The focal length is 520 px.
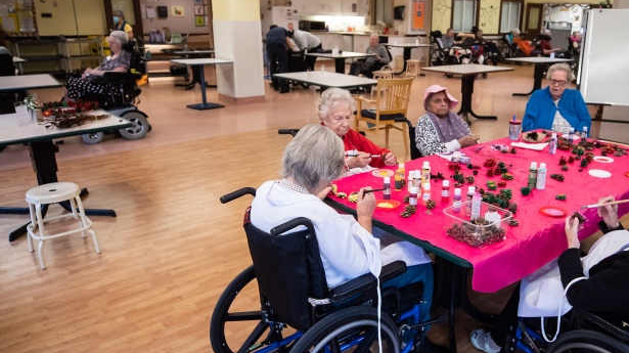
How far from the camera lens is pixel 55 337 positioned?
288cm

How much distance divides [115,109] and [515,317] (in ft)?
19.7

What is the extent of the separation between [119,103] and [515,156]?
5.58m

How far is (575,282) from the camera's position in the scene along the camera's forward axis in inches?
69.3

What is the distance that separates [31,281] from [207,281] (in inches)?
43.0

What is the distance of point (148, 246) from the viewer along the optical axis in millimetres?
3923

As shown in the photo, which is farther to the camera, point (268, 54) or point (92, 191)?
point (268, 54)

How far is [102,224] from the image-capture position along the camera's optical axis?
4.38 metres

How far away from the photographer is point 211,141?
687 centimetres

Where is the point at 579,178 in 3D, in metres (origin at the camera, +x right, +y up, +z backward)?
(1.49, -0.01, -2.72)

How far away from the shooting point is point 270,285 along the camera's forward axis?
1.94 m

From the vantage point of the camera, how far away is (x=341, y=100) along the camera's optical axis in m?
3.14

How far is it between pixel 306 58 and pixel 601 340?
10.4 metres

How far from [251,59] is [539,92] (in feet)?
20.4

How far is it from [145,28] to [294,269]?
15.1 meters

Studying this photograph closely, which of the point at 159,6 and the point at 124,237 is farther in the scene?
the point at 159,6

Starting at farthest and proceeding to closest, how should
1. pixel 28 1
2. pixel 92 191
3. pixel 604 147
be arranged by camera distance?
1. pixel 28 1
2. pixel 92 191
3. pixel 604 147

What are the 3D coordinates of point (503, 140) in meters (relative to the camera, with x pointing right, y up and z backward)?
(1.37, 0.26, -3.60)

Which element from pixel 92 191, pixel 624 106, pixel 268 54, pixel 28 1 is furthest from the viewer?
pixel 28 1

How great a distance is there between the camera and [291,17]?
54.6ft

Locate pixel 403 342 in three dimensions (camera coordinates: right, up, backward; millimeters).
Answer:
(408, -754, -2291)

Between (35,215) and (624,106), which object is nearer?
(35,215)

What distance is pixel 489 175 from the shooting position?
2.77 metres
